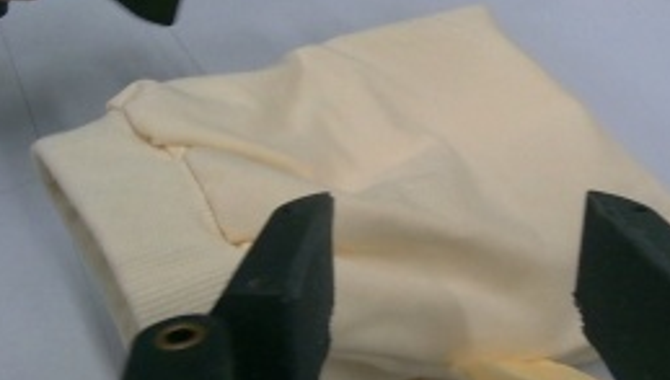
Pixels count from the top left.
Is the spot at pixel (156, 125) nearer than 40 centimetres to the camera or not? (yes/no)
yes
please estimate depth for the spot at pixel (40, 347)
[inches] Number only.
9.0
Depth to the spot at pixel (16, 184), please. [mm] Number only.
299
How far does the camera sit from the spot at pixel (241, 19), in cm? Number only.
38.1
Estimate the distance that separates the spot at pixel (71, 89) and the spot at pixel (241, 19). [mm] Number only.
111
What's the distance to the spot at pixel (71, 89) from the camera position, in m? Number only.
0.351
